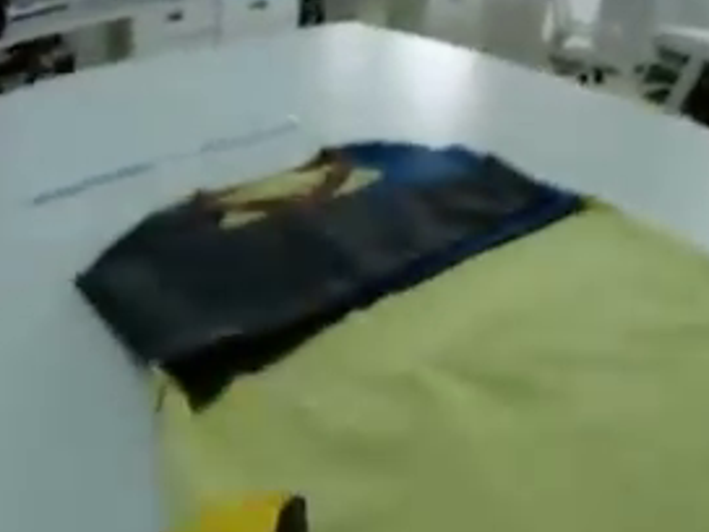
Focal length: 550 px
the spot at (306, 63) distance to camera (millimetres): 835
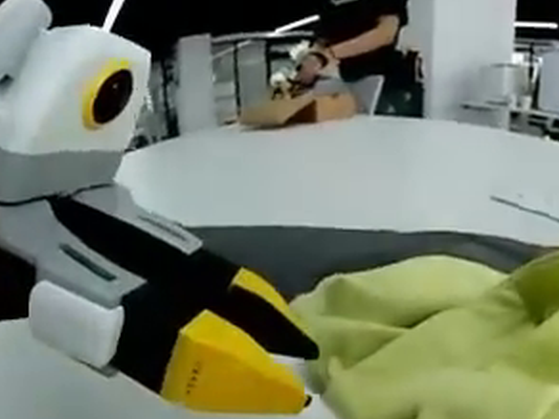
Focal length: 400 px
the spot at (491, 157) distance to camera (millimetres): 624
